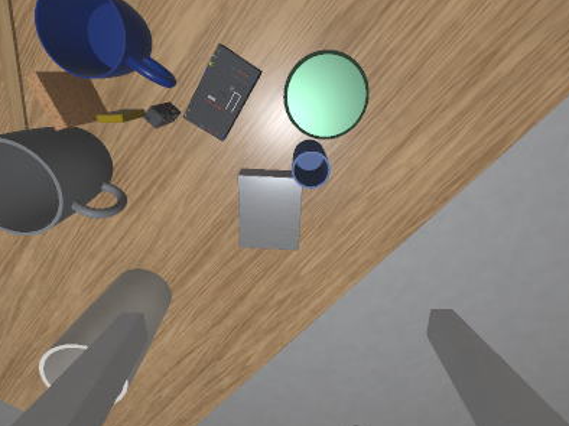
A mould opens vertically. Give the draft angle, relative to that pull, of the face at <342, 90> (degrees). 90°
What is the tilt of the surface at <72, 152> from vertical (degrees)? 2°
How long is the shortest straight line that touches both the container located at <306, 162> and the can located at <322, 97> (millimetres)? 7 mm
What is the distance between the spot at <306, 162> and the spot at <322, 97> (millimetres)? 79 mm
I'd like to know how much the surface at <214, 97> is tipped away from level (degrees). 0°
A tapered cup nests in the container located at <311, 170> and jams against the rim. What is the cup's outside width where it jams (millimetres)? 34 mm
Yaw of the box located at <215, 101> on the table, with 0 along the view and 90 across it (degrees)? 27°
